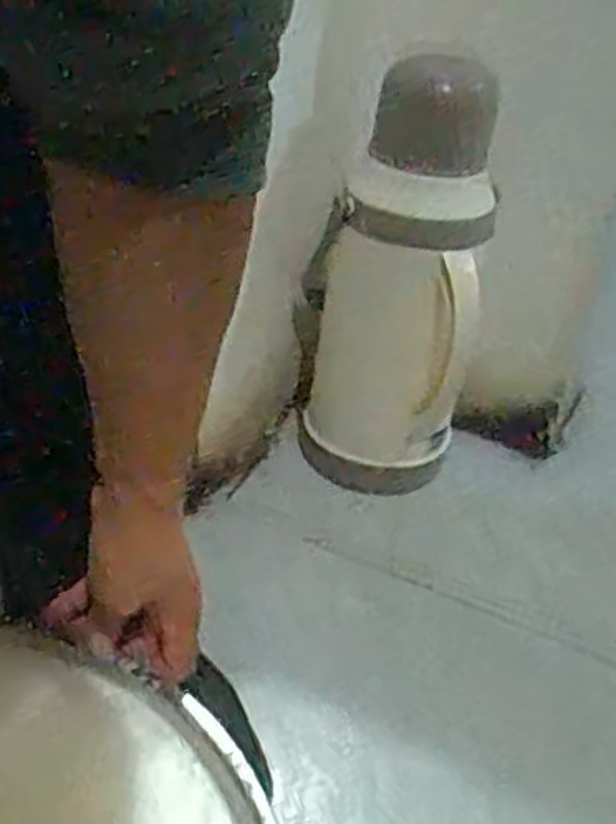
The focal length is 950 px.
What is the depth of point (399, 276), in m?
0.843
